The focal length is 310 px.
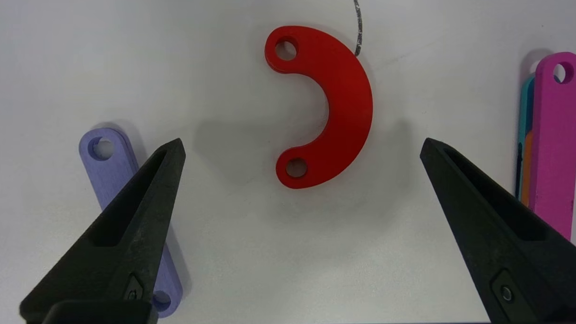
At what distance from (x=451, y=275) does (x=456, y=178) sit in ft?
0.27

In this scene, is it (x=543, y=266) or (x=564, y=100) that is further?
(x=564, y=100)

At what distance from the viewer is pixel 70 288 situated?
0.06 meters

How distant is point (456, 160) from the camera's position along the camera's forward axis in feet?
0.35

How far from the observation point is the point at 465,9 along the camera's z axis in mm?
142

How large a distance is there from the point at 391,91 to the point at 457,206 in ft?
0.21

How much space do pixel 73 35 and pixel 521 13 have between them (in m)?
0.20

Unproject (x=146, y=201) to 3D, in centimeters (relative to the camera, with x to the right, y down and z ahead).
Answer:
(-4.1, 1.1, 8.6)

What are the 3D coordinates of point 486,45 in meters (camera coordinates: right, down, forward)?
(0.093, -0.055, 0.144)

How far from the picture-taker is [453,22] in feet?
0.46

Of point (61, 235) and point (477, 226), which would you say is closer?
point (477, 226)

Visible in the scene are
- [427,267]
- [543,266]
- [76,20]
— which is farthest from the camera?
[427,267]

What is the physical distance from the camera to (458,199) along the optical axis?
0.10 meters

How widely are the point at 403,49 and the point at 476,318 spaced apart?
14.1 cm

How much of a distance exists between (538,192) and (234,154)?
140mm

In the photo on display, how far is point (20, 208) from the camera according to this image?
0.434 ft

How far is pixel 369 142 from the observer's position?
0.470ft

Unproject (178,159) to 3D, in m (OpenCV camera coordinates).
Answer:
(-0.041, -0.001, 0.113)

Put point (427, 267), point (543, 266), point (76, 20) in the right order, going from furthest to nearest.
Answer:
point (427, 267) > point (76, 20) > point (543, 266)

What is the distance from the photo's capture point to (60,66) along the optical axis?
128 mm

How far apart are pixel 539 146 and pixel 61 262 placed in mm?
182

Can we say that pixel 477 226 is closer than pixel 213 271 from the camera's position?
Yes

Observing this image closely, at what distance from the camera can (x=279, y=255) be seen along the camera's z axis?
5.71 inches
